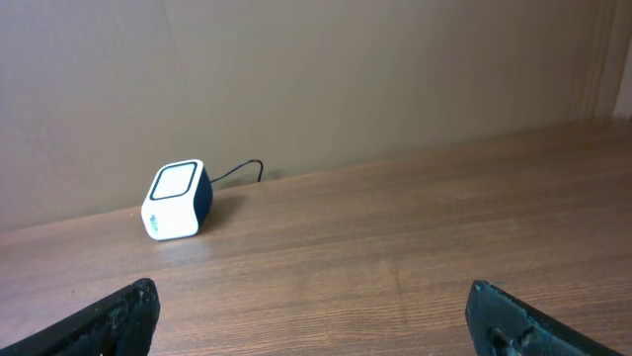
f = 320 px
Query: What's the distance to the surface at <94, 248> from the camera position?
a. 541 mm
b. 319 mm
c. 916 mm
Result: a.
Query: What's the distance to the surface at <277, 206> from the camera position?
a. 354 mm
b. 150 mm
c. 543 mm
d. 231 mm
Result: c.
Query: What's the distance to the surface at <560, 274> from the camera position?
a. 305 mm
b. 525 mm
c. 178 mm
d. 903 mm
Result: a.
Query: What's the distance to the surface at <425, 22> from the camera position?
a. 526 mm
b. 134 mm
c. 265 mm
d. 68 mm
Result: a.
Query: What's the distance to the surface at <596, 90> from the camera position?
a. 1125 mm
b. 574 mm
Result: b.
